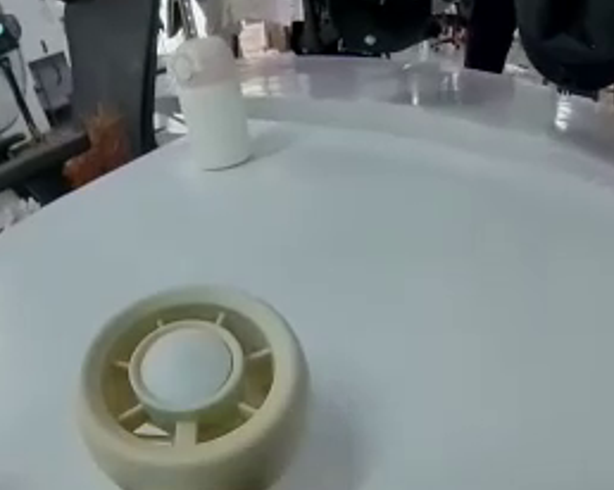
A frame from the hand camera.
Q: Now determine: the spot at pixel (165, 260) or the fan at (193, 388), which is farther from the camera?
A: the spot at pixel (165, 260)
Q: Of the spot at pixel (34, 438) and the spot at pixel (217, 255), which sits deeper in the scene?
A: the spot at pixel (217, 255)
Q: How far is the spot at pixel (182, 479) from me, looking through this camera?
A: 2.9 in
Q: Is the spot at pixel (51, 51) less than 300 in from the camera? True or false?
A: true
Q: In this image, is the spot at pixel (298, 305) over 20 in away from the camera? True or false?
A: false
